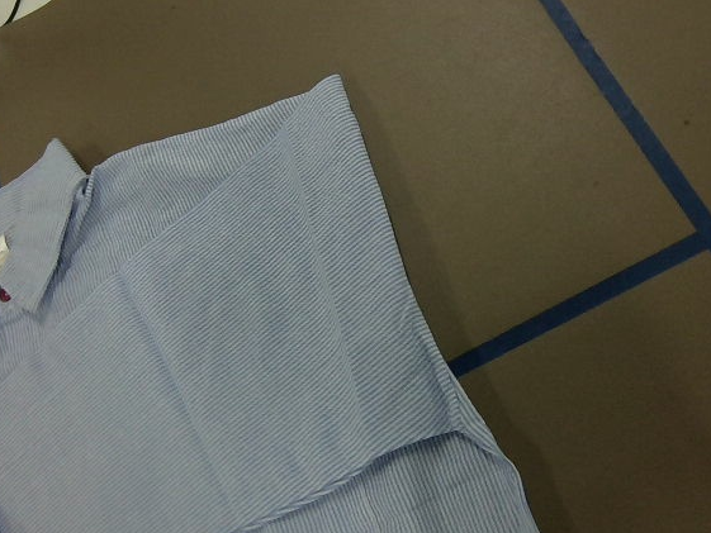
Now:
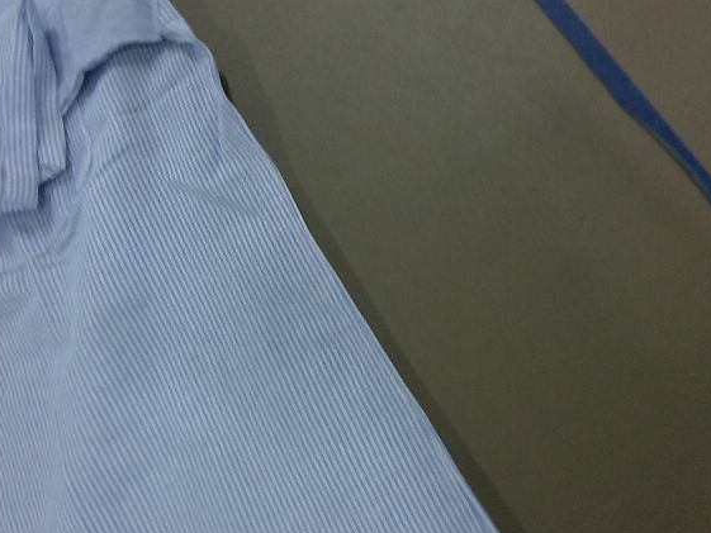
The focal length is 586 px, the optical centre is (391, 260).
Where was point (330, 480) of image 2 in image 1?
out of view
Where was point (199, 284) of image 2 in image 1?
out of view
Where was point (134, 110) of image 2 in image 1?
[424, 500]
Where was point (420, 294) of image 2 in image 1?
out of view
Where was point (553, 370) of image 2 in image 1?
out of view
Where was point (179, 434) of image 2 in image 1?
out of view
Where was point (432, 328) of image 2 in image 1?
out of view
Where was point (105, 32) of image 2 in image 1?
[401, 420]
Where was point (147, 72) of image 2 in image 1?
[435, 458]
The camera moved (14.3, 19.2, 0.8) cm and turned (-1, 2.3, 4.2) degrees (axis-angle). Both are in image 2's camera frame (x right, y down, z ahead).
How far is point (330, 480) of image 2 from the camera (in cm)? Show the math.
Same point in image 1: out of view, so can't triangulate
Depth ≈ 23.7 cm
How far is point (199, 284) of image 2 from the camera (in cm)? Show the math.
Same point in image 1: out of view, so can't triangulate
Depth ≈ 26.6 cm
